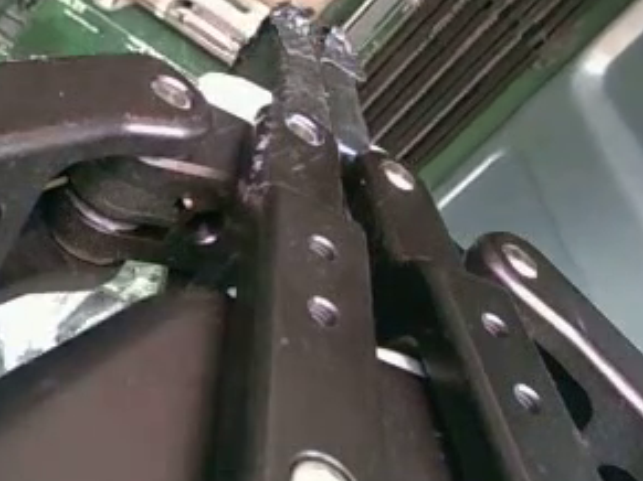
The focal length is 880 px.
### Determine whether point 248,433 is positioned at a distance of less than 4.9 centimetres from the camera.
No.

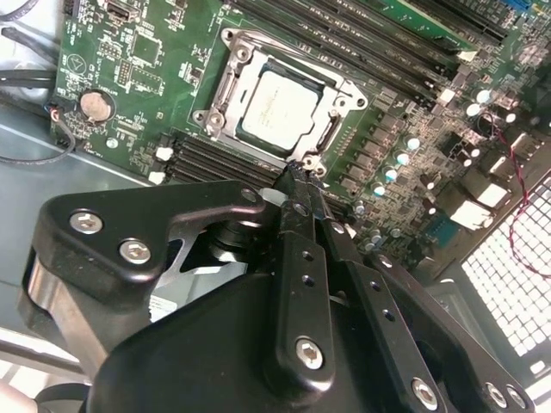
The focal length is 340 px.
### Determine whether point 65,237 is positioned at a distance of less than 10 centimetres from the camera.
Yes.

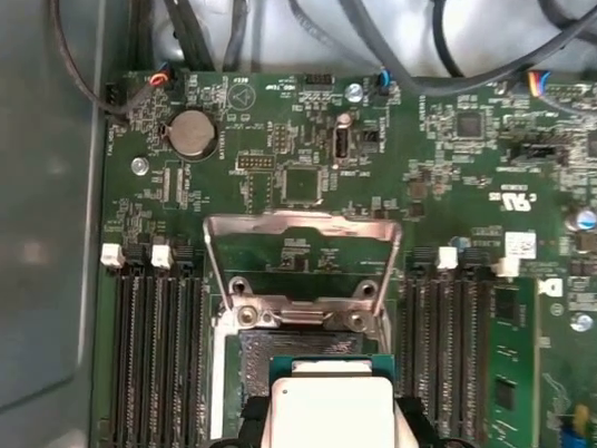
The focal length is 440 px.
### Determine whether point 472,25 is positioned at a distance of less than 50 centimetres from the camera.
Yes.

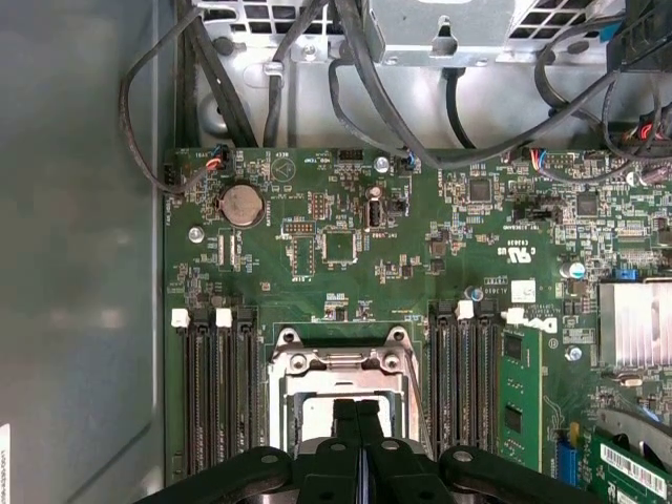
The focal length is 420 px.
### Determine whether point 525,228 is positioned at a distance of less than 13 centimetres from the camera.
No.

